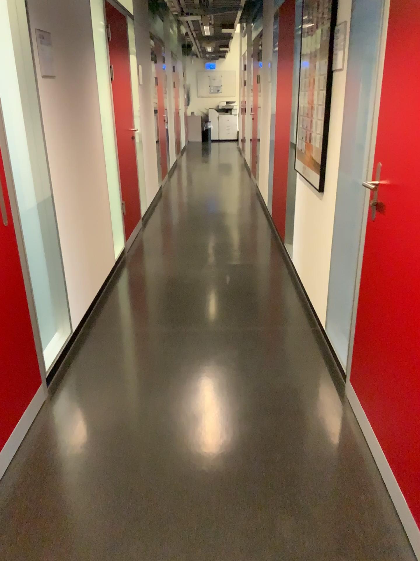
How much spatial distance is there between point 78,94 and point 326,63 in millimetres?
1527

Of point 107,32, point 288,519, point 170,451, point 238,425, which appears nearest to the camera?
point 288,519

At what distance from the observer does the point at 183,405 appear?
7.43 feet

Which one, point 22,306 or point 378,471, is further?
point 22,306

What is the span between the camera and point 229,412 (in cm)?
221

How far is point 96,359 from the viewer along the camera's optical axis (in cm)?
268

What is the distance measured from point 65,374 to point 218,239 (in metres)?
2.66

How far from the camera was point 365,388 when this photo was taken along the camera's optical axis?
1852 millimetres

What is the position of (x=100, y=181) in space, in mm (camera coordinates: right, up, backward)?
(-803, 683, -3453)

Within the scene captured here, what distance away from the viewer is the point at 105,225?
357 cm

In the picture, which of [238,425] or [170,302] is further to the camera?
[170,302]

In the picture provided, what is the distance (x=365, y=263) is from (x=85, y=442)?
1403 millimetres

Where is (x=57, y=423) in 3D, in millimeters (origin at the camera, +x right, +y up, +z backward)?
(-701, -683, -2150)

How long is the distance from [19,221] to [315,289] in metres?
1.81

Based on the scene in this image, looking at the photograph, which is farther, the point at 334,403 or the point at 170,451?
the point at 334,403

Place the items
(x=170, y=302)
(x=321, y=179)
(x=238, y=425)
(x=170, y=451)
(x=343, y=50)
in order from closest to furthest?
1. (x=170, y=451)
2. (x=238, y=425)
3. (x=343, y=50)
4. (x=321, y=179)
5. (x=170, y=302)

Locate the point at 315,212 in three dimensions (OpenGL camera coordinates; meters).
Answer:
(0.67, 0.39, -2.96)

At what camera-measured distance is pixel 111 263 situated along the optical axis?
387 centimetres

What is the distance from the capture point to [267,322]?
3090 millimetres

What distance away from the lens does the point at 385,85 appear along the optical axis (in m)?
1.62

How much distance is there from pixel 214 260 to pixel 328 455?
250 centimetres

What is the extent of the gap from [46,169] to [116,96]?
6.15 feet

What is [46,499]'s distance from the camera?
68.7 inches
